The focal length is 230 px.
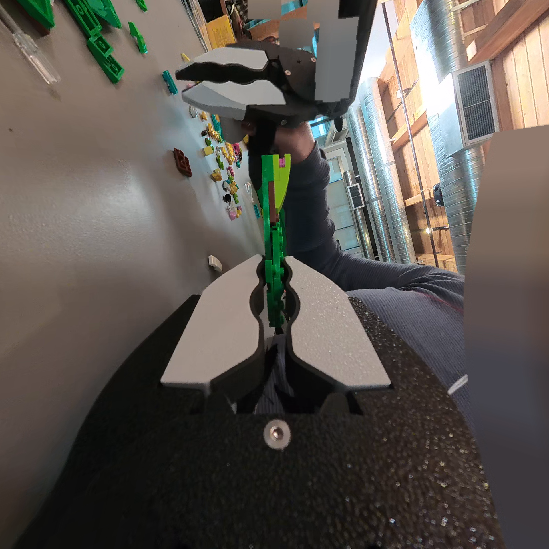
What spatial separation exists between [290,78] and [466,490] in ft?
0.963

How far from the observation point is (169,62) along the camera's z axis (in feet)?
0.735

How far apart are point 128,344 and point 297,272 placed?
75 millimetres

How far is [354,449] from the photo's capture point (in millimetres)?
47

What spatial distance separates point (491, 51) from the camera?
7.908ft

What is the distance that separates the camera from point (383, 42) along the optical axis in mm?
3995

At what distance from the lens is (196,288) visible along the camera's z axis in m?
0.151

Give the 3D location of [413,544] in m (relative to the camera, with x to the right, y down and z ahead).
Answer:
(0.022, 0.043, 0.037)

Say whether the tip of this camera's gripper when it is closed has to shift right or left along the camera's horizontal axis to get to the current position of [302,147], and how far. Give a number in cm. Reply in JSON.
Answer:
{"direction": "right", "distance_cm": 3.4}

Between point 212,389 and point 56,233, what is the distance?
0.221 feet

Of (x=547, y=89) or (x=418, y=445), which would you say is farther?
(x=547, y=89)

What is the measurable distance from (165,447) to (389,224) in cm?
555.1

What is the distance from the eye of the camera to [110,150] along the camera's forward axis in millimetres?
106

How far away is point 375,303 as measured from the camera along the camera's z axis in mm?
310

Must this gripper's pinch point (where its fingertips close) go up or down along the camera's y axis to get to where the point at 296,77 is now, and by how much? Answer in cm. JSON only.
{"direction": "up", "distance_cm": 18.3}

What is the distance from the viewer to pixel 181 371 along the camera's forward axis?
0.217 ft

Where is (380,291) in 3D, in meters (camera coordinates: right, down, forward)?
(0.157, 0.025, 0.342)

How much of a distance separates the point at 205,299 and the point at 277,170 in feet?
0.268

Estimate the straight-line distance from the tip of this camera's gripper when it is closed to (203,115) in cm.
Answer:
25.2

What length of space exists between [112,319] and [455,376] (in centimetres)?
28.7

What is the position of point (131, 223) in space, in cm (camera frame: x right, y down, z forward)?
(-6.6, -2.3, 10.7)

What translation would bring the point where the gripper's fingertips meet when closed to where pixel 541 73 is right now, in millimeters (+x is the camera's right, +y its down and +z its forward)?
(2550, -1910, 2054)

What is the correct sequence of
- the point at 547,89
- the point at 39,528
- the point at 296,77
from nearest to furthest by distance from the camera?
the point at 39,528 → the point at 296,77 → the point at 547,89

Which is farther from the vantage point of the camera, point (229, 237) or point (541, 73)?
point (541, 73)

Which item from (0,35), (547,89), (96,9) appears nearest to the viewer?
(0,35)

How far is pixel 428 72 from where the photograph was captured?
2.438 metres
